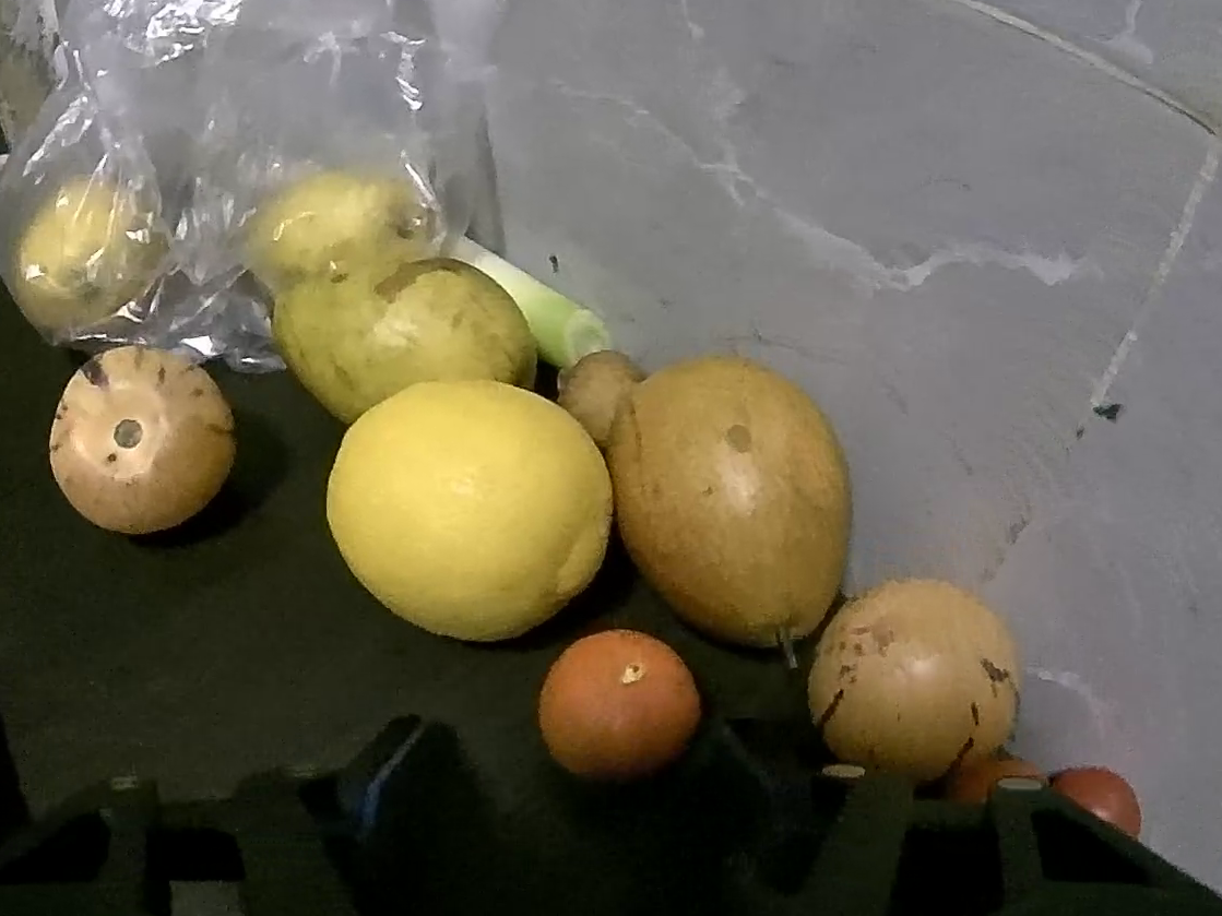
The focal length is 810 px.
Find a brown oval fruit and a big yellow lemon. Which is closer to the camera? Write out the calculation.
Brown oval fruit: at (143, 445), depth ≈ 17.7 cm
Big yellow lemon: at (471, 499), depth ≈ 15.4 cm
Depths: 15.4 < 17.7
Closer: big yellow lemon
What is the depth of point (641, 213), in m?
0.200
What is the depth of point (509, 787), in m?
0.164
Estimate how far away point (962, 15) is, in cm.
10.5
